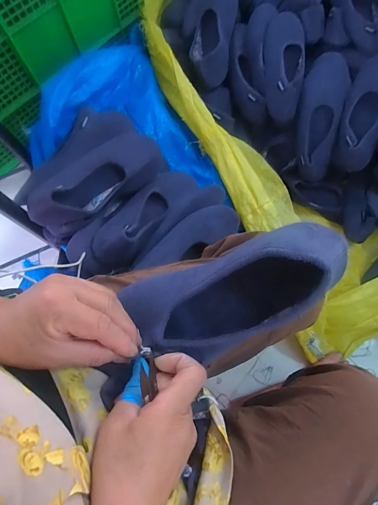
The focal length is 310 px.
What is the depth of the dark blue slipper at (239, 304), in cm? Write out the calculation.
Edge pixels: (100, 368), (346, 258)
True size across the line of sight: about 24.0 cm
Size in pixels = sqrt((346 - 100)^2 + (368 - 258)^2) = 269 px
Distance = focal length * true size / size in pixels = 310 * 24.0 / 269 = 27.7 cm
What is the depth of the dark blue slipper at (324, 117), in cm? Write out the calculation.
Edge pixels: (336, 52), (303, 178)
True size across the line of sight: about 30.8 cm
Size in pixels = sqrt((336 - 303)^2 + (178 - 52)^2) = 130 px
Distance = focal length * true size / size in pixels = 310 * 30.8 / 130 = 73.4 cm
